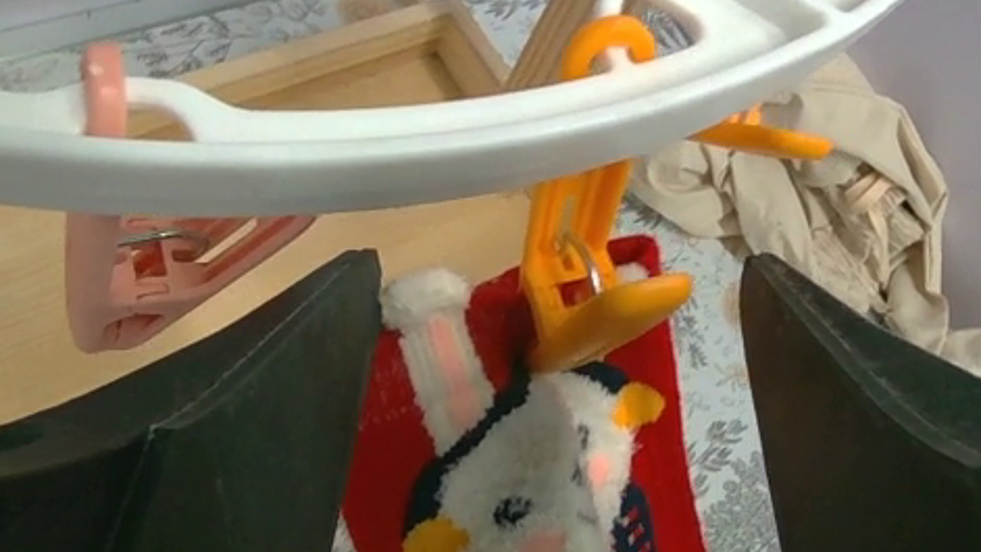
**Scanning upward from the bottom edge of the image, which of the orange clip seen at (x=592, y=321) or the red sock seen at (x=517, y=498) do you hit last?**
the orange clip

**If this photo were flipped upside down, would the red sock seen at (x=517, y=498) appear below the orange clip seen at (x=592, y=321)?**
no

